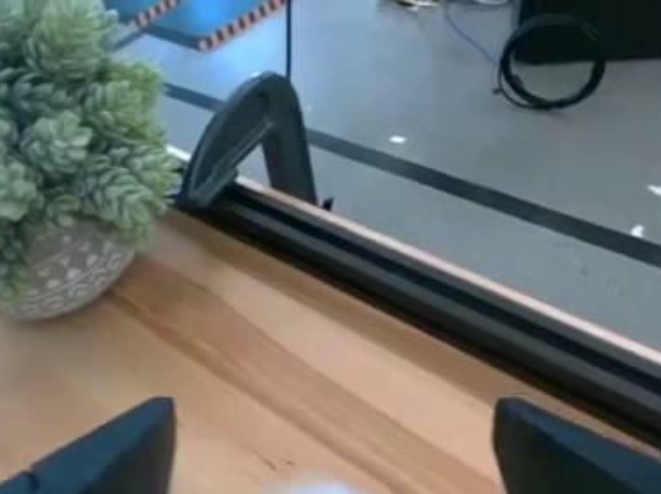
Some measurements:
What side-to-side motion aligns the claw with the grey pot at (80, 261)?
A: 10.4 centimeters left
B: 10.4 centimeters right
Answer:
A
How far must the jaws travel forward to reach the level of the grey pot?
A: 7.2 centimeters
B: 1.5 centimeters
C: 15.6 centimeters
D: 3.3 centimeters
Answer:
C
